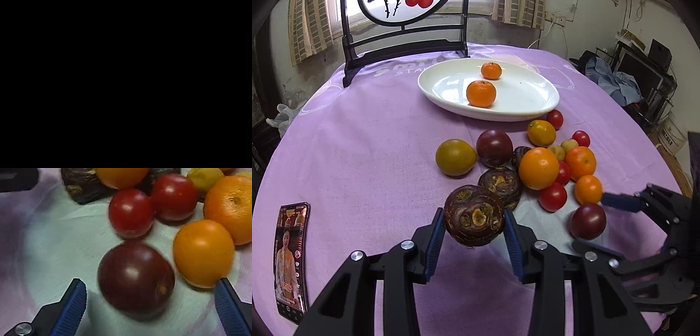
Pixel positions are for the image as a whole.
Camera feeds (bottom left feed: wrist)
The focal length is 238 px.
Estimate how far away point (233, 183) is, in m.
0.139
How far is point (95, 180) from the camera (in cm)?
16.3
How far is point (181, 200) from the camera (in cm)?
14.6
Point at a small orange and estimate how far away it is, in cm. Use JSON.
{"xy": [203, 253], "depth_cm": 12.1}
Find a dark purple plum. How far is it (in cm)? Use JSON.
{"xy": [136, 279], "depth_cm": 10.5}
